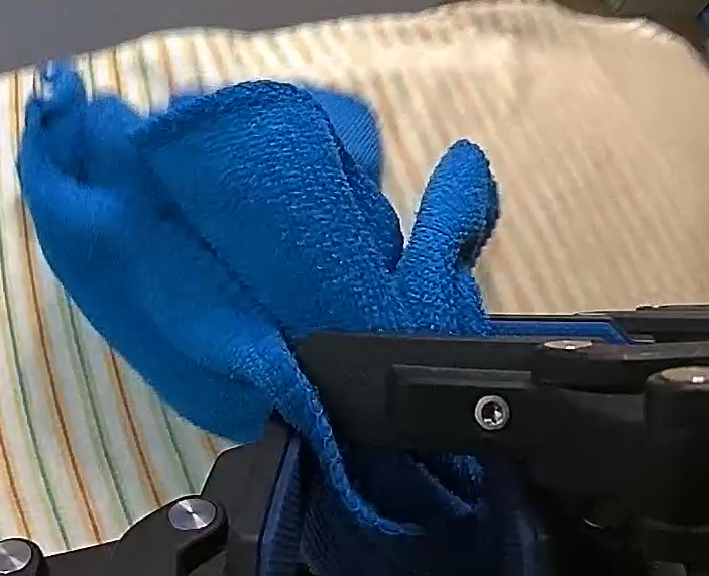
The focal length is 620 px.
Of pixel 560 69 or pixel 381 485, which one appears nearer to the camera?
pixel 381 485

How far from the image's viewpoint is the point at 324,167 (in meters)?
0.119

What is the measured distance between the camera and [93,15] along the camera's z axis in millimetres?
543

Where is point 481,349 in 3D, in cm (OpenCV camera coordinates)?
(1.9, 0.9, 9.0)

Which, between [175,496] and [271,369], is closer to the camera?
[271,369]

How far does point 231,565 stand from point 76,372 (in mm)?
105

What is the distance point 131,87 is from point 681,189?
0.766 feet

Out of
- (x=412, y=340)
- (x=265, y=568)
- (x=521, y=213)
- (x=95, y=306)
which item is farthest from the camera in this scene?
(x=521, y=213)

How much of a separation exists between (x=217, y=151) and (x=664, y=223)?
0.646 ft

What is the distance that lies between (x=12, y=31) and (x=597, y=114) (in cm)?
54.6

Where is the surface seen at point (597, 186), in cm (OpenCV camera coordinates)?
(9.8, -4.0, 23.5)

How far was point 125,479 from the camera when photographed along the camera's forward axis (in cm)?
15.2

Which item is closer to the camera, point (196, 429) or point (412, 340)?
point (412, 340)

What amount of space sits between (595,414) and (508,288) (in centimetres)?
14.1

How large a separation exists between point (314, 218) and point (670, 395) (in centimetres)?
7.7

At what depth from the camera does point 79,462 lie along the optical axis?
0.495 ft

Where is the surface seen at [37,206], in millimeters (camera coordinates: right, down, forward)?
(-84, -20, 148)

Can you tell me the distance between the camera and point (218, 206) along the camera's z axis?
0.121 metres

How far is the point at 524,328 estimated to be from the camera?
0.413 feet

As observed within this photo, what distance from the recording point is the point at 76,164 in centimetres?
15.3

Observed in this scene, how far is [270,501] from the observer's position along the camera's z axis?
0.087 metres

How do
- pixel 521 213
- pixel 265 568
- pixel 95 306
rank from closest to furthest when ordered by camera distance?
pixel 265 568, pixel 95 306, pixel 521 213

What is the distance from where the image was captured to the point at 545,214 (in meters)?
0.222
